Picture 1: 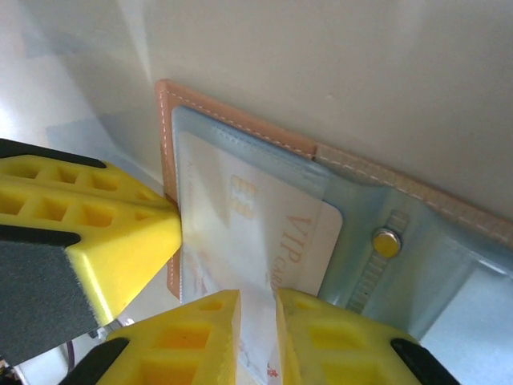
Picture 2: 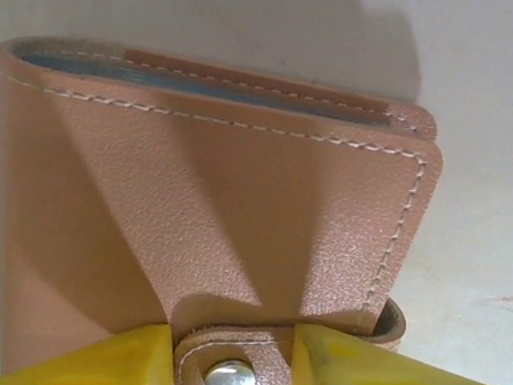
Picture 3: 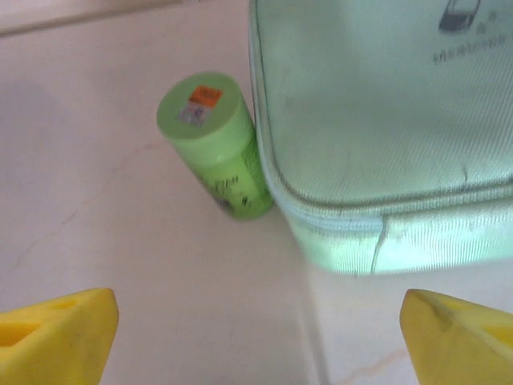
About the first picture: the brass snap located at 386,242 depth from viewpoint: 2.6 inches
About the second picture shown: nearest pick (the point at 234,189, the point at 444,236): the point at 234,189
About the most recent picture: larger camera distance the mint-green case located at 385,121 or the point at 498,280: the point at 498,280
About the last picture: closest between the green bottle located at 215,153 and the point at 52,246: the green bottle located at 215,153
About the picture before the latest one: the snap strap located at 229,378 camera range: 3.6 inches
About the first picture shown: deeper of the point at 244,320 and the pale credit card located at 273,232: the point at 244,320
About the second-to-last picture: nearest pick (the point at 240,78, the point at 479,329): the point at 240,78
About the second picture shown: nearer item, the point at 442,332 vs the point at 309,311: the point at 309,311
